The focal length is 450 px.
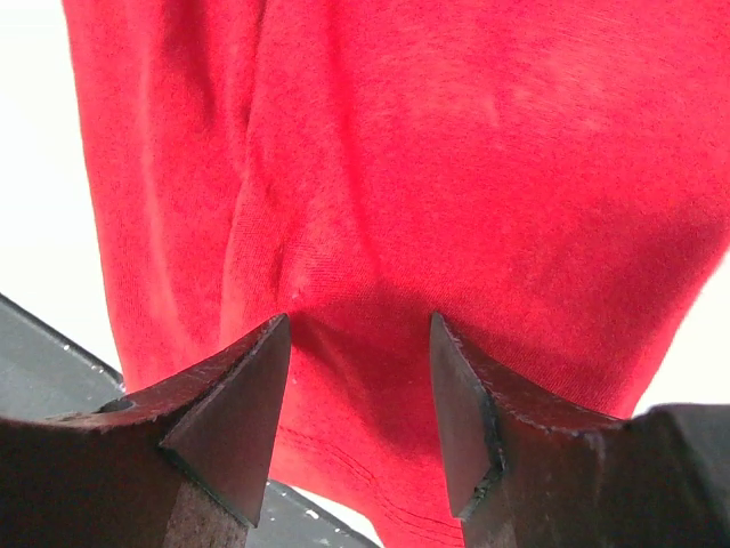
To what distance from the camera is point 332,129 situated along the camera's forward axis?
5.38 inches

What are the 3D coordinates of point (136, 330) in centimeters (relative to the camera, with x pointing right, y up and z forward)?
(-9.4, -2.3, 17.6)

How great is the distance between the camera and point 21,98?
0.164 meters

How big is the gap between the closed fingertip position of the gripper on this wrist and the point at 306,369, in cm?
2.8

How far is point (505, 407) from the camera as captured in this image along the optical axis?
2.91 inches

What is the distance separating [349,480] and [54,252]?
0.156m

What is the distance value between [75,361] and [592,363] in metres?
0.219

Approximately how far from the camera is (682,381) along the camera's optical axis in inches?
5.36

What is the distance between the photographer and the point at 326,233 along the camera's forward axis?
143mm

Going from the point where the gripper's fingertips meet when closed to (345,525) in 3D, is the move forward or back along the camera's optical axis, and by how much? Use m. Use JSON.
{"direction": "forward", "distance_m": 0.051}

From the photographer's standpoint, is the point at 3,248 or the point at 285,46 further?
the point at 3,248

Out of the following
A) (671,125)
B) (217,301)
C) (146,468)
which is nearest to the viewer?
(146,468)

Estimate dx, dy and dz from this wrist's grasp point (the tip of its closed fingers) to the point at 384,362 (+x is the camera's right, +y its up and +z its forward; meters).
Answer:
(0.009, -0.013, 0.006)

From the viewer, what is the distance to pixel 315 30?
0.417 ft

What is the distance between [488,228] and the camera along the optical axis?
135 millimetres

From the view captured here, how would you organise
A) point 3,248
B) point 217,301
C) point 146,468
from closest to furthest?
1. point 146,468
2. point 217,301
3. point 3,248

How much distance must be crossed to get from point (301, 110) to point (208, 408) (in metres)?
0.094

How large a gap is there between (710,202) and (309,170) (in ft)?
0.367

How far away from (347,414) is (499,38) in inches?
5.14

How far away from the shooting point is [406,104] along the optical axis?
131 millimetres

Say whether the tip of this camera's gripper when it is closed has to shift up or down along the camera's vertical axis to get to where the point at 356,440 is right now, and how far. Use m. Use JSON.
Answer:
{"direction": "down", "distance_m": 0.044}

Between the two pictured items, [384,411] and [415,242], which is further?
[384,411]

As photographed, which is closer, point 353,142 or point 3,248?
point 353,142

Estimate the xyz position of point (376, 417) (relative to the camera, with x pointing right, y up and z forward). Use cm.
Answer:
(0.1, -5.3, 16.2)

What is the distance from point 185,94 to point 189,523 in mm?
124

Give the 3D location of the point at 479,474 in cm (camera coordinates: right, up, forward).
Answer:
(1.8, -3.5, 7.7)

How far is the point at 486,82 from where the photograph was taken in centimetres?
12.4
